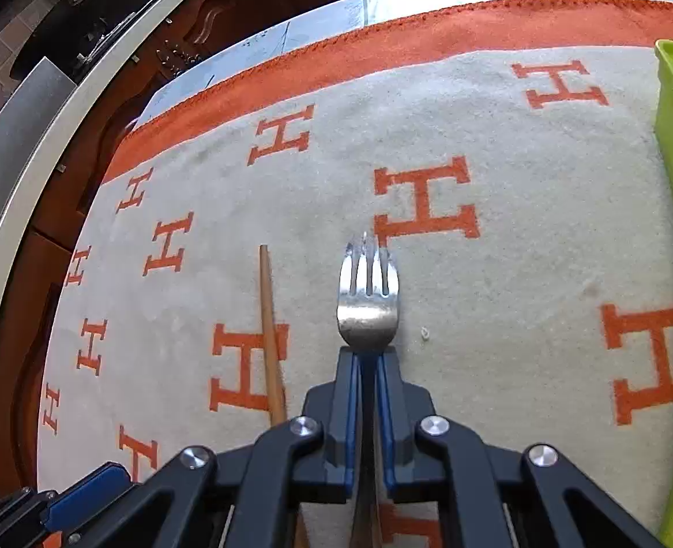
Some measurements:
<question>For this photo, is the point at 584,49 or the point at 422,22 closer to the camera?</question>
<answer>the point at 584,49</answer>
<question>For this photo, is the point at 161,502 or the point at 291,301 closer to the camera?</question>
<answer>the point at 161,502</answer>
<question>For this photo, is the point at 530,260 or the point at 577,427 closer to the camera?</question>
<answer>the point at 577,427</answer>
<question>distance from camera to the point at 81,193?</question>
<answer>roughly 40.0 centimetres</answer>
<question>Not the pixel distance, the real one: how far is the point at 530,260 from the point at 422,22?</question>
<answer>roughly 20.7 centimetres</answer>
